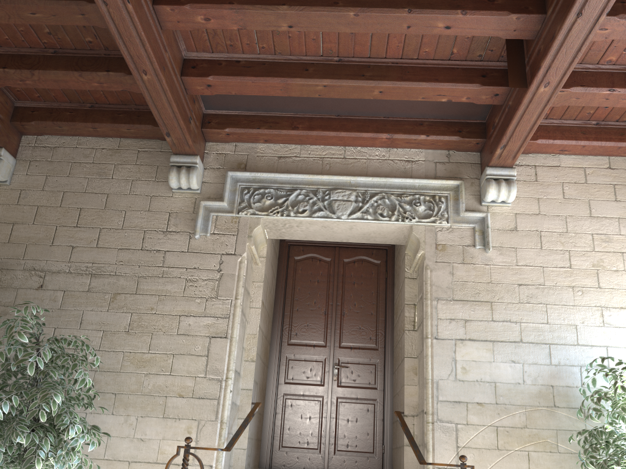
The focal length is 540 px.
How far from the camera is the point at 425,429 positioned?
3.46 metres

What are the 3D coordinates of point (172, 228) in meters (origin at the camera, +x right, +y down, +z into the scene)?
(-1.03, -0.23, 3.95)

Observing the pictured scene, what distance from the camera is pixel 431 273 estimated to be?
3772 millimetres

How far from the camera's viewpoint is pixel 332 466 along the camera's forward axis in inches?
176

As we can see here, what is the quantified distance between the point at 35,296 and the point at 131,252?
0.72 m

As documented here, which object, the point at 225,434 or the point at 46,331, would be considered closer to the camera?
the point at 225,434

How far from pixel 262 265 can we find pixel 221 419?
4.15ft

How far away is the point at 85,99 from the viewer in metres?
4.07

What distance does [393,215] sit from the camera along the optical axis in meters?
3.90

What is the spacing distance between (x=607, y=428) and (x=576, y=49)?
1.97 metres

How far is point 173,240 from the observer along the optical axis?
3921 mm

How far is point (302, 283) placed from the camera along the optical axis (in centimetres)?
503

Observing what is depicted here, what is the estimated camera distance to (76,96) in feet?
13.3

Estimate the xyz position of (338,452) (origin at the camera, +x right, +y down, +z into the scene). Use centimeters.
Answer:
(22, 161, 451)

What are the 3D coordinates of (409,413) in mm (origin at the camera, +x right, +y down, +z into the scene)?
(684, 1084, 3822)

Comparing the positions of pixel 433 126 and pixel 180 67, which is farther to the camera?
pixel 433 126

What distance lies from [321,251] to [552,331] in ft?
7.29

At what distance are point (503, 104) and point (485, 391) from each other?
187 centimetres

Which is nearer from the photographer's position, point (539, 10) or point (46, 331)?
point (539, 10)

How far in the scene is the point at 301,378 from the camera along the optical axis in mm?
4731

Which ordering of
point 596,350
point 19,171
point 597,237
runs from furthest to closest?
point 19,171, point 597,237, point 596,350

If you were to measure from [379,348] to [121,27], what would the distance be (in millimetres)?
3227

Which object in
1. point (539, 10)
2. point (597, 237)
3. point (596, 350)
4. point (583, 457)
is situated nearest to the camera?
point (539, 10)
